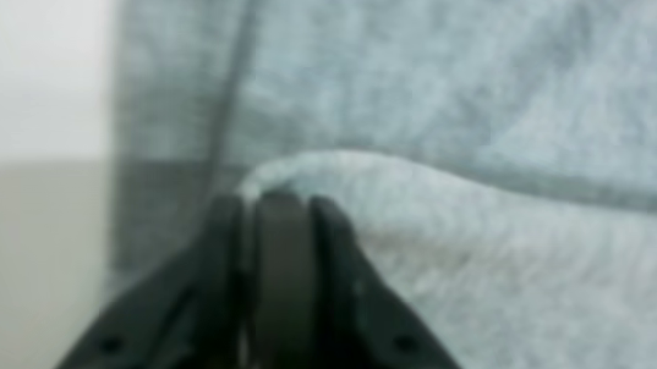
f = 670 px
Measured from the camera, the spot at pixel (652, 122) sits behind the spot at pixel (20, 143) by 0.03m.
The distance from the camera to the spot at pixel (570, 97) comes out to 0.18m.
Relative to the camera, the spot at pixel (100, 275) sits at a depth of 0.15m.
In this image, the depth of the spot at pixel (143, 304) is roughly 0.09m.
The spot at pixel (38, 117) lies at roughly 0.15m from the camera.
By my estimate, the spot at pixel (185, 80) is 0.16m from the camera.
